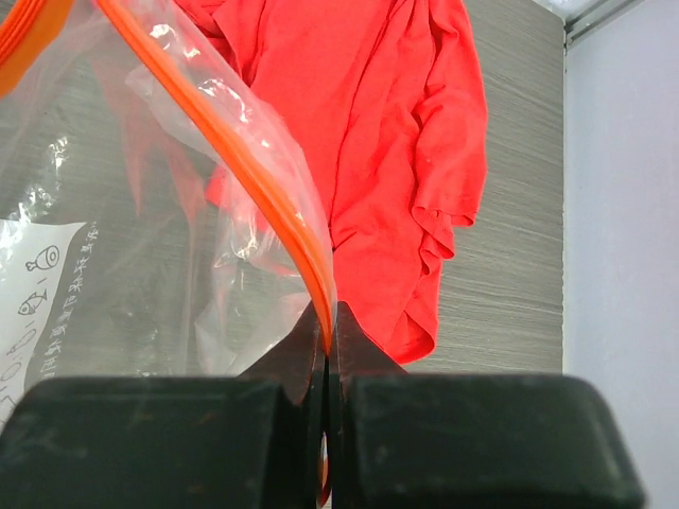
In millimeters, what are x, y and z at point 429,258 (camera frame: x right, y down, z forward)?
(88, -1, 384)

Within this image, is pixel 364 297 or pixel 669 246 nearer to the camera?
pixel 364 297

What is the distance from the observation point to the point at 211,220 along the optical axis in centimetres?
32.9

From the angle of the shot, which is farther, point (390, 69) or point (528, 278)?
point (528, 278)

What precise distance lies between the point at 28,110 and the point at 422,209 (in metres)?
0.315

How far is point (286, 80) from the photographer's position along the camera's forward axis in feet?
1.106

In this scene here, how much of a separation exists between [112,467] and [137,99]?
1.141 feet

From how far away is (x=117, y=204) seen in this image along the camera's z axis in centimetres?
30.8

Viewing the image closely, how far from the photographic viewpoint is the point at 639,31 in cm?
52.3

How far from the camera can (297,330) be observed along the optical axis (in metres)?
0.112

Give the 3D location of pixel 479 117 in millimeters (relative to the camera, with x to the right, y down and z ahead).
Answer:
(156, -153, 447)

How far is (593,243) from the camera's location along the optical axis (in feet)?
1.707

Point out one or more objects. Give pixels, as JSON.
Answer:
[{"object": "zipper", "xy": [246, 161]}]

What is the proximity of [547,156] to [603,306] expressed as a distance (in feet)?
0.643

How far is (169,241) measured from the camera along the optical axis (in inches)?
12.55

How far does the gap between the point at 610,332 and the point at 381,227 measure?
32.7 centimetres

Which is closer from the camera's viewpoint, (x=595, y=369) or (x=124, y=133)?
(x=124, y=133)

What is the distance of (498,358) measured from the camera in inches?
17.17
